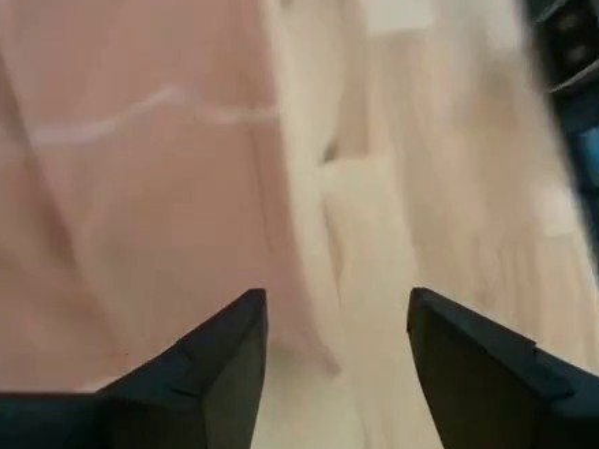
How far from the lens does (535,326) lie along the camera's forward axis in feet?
0.763

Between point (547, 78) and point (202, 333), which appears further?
point (547, 78)

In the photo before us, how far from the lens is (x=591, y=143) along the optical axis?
24.9cm

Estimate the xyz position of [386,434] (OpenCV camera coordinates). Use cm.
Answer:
(4.3, 10.3, 21.5)

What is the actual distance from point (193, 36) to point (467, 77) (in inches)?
6.25

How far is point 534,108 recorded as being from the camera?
10.18 inches

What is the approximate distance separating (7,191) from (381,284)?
0.199 metres

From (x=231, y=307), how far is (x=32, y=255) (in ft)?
0.566

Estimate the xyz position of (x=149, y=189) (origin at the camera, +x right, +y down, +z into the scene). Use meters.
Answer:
(-0.079, -0.018, 0.229)

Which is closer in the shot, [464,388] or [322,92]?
[464,388]

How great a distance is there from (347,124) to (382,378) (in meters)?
0.135

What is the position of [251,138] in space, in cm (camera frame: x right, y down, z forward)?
(-2.6, -4.6, 23.9)

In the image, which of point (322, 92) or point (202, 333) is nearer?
point (202, 333)

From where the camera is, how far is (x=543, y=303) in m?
0.236

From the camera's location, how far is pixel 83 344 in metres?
0.210

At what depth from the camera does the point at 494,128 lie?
9.98 inches

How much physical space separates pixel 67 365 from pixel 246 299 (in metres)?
0.159

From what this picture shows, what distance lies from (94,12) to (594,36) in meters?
0.262

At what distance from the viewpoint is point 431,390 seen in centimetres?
9.0

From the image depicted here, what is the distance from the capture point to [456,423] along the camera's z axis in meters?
0.080

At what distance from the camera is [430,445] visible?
216 millimetres
